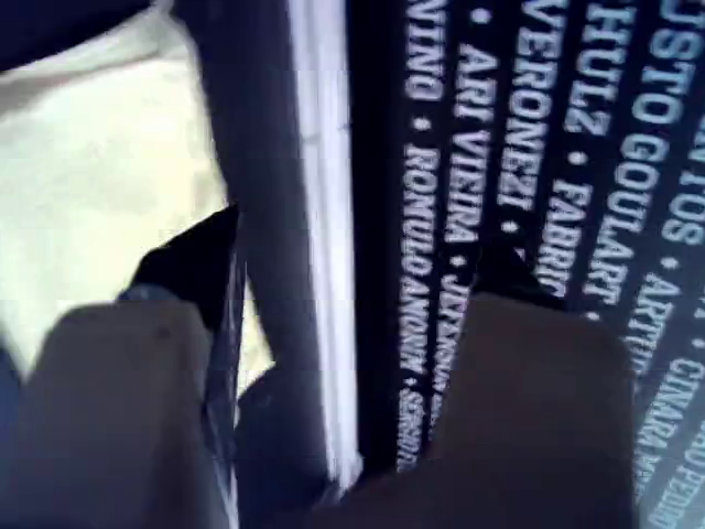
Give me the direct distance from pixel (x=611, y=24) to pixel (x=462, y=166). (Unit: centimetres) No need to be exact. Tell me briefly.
A string stretched from pixel (x=611, y=24) to pixel (x=462, y=166) would measure 16 centimetres.

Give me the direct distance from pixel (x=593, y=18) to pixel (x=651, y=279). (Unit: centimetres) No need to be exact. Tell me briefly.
A string stretched from pixel (x=593, y=18) to pixel (x=651, y=279) would measure 22 centimetres.

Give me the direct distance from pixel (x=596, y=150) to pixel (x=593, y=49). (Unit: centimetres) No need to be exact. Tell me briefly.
A string stretched from pixel (x=596, y=150) to pixel (x=593, y=49) would measure 8 centimetres.

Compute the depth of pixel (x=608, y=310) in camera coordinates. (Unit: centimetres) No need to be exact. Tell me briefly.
The distance between the lens and pixel (x=608, y=310) is 52 centimetres.

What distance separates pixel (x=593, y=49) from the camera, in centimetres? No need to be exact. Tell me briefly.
Along the camera's viewing axis, pixel (x=593, y=49) is 39 centimetres out.

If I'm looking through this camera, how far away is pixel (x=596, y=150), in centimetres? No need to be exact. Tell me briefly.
Looking through the camera, pixel (x=596, y=150) is about 44 centimetres away.

